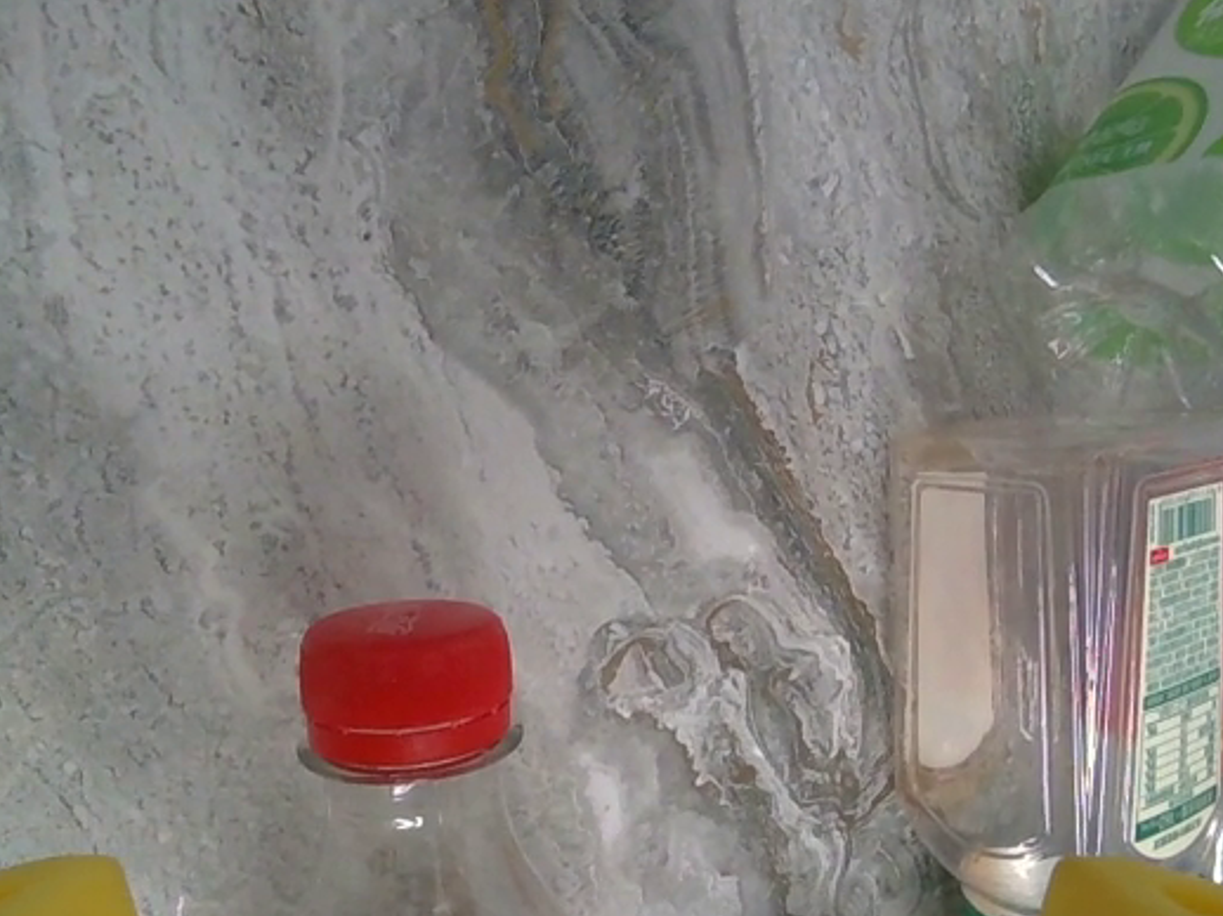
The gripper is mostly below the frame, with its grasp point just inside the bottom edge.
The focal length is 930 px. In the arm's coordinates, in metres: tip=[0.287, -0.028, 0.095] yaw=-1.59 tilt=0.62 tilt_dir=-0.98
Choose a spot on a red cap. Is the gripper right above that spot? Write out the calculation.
Red cap: at (404, 678)
Spot straight below the gripper: (443, 795)
Offset right in the picture ≈ -0.004 m
Offset up in the picture ≈ 0.016 m
Picture right, in the arm's axes = (cos(yaw), sin(yaw)) = (cos(-1.59), sin(-1.59)) = (-0.019, -1.000)
Picture up, in the arm's axes = (-sin(yaw), cos(yaw)) = (1.000, -0.019)
Move = offset right × picture right + offset up × picture up = -0.004 × (-0.019, -1.000) + 0.016 × (1.000, -0.019) = (0.016, 0.004) m
New position = tip + move = (0.287, -0.028) + (0.016, 0.004) = (0.303, -0.024) m
Distance to move = √(0.016² + 0.004²) = 0.016 m
Lined up (within 0.02 m)? 0.016 < 0.02, so yes
